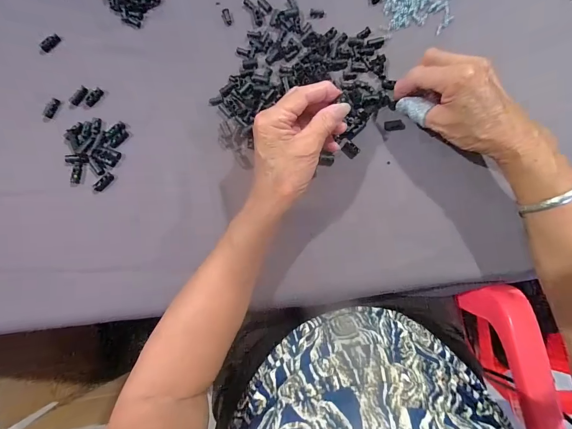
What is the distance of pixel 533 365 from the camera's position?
343 mm

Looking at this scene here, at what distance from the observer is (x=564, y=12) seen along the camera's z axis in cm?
36.7

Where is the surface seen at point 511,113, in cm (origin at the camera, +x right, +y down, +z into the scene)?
(20.2, -9.1, 27.2)

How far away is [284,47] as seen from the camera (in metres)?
0.36

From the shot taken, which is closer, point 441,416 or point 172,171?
point 441,416

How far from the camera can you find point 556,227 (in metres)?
0.27

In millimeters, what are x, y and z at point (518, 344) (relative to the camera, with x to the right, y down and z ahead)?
(267, 150, 349)

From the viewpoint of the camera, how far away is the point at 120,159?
1.171 feet

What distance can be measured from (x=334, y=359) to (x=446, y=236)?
178 mm

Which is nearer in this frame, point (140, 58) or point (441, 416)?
point (441, 416)

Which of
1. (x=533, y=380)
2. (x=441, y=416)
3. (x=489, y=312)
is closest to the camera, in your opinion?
(x=441, y=416)

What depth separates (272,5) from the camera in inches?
14.34

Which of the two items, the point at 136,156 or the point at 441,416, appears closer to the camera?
the point at 441,416

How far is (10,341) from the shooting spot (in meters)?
0.58

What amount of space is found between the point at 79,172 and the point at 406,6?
432 millimetres

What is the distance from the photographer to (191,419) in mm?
276

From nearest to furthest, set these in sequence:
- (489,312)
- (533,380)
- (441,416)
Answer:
(441,416), (533,380), (489,312)

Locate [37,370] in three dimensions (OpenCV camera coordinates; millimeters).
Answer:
(-521, 328, 637)

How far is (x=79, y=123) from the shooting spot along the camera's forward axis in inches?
14.08

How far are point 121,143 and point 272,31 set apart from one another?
0.22m

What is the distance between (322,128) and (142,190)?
0.736ft

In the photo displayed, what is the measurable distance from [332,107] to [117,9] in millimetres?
308
